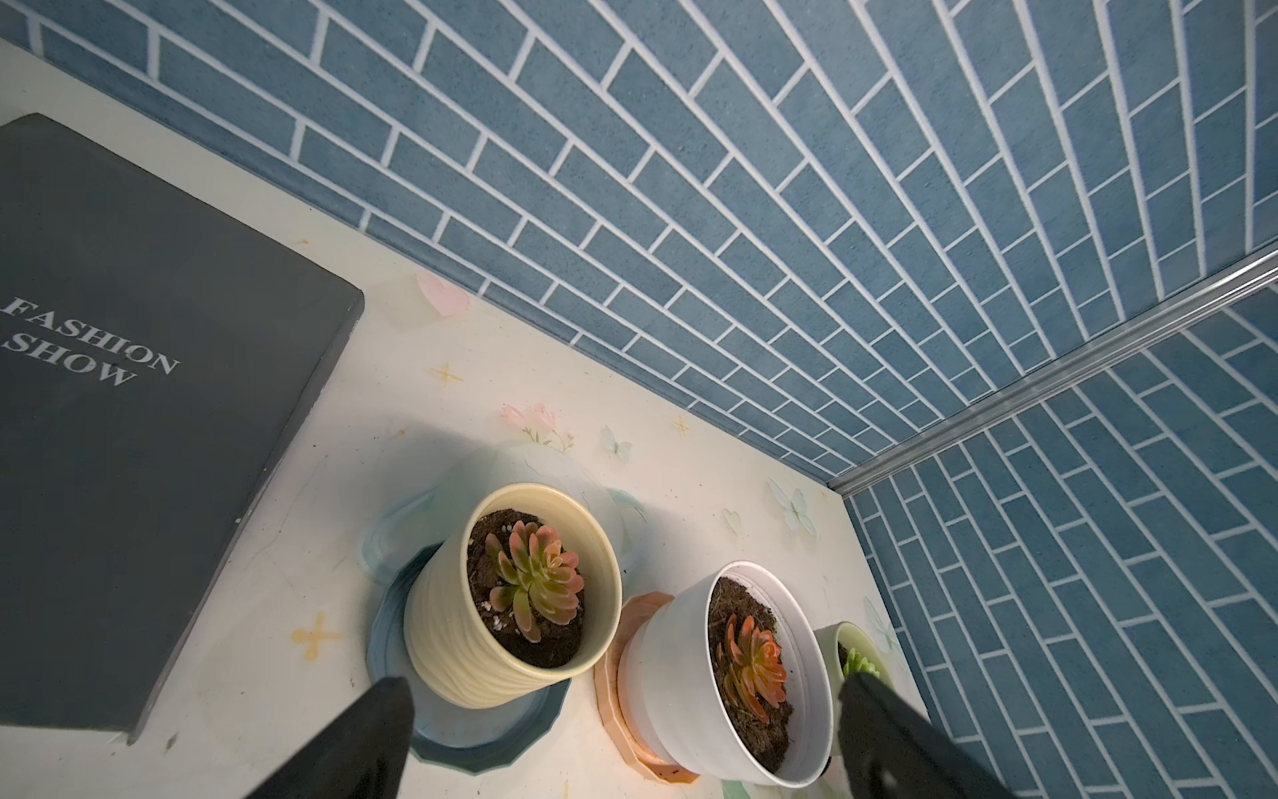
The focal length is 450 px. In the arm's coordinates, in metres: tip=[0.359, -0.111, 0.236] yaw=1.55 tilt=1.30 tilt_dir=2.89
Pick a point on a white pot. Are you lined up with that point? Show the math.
White pot: at (463, 664)
Going straight down, the gripper lands at: (333, 783)
Gap right in the image ≈ 0.027 m
Gap up in the image ≈ 0.044 m
Image right, in the arm's axes = (cos(yaw), sin(yaw)) = (cos(1.55), sin(1.55)) = (0.021, 1.000)
Image up, in the arm's axes = (-sin(yaw), cos(yaw)) = (-1.000, 0.021)
Move = gap right × image right + gap up × image up = 0.027 × (0.021, 1.000) + 0.044 × (-1.000, 0.021) = (-0.043, 0.028) m
Target = tip + move = (0.359, -0.111) + (-0.043, 0.028) = (0.316, -0.083) m
Distance to move = √((-0.043)² + 0.028²) = 0.051 m
Lined up (within 0.02 m)? 0.051 ≥ 0.02, so no
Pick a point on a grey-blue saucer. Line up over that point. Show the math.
Grey-blue saucer: at (472, 742)
Going straight down, the gripper lands at: (333, 783)
Gap right in the image ≈ 0.070 m
Gap up in the image ≈ 0.023 m
Image right, in the arm's axes = (cos(yaw), sin(yaw)) = (cos(1.55), sin(1.55)) = (0.021, 1.000)
Image up, in the arm's axes = (-sin(yaw), cos(yaw)) = (-1.000, 0.021)
Move = gap right × image right + gap up × image up = 0.070 × (0.021, 1.000) + 0.023 × (-1.000, 0.021) = (-0.022, 0.070) m
Target = tip + move = (0.359, -0.111) + (-0.022, 0.070) = (0.337, -0.041) m
Distance to move = √((-0.022)² + 0.070²) = 0.073 m
Lined up before the move (within 0.02 m)? 0.073 ≥ 0.02, so no
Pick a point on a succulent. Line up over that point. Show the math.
Succulent: at (539, 570)
Going straight down, the gripper lands at: (333, 783)
Gap right in the image ≈ 0.049 m
Gap up in the image ≈ 0.088 m
Image right, in the arm's axes = (cos(yaw), sin(yaw)) = (cos(1.55), sin(1.55)) = (0.021, 1.000)
Image up, in the arm's axes = (-sin(yaw), cos(yaw)) = (-1.000, 0.021)
Move = gap right × image right + gap up × image up = 0.049 × (0.021, 1.000) + 0.088 × (-1.000, 0.021) = (-0.087, 0.051) m
Target = tip + move = (0.359, -0.111) + (-0.087, 0.051) = (0.272, -0.060) m
Distance to move = √((-0.087)² + 0.051²) = 0.101 m
Lined up before the move (within 0.02 m)? 0.101 ≥ 0.02, so no
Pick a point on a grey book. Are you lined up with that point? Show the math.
Grey book: at (175, 331)
Going straight down, the gripper lands at: (333, 783)
Gap right in the image ≈ -0.167 m
Gap up in the image ≈ 0.183 m
Image right, in the arm's axes = (cos(yaw), sin(yaw)) = (cos(1.55), sin(1.55)) = (0.021, 1.000)
Image up, in the arm's axes = (-sin(yaw), cos(yaw)) = (-1.000, 0.021)
Move = gap right × image right + gap up × image up = -0.167 × (0.021, 1.000) + 0.183 × (-1.000, 0.021) = (-0.187, -0.163) m
Target = tip + move = (0.359, -0.111) + (-0.187, -0.163) = (0.172, -0.274) m
Distance to move = √((-0.187)² + (-0.163)²) = 0.248 m
Lined up (within 0.02 m)? 0.248 ≥ 0.02, so no
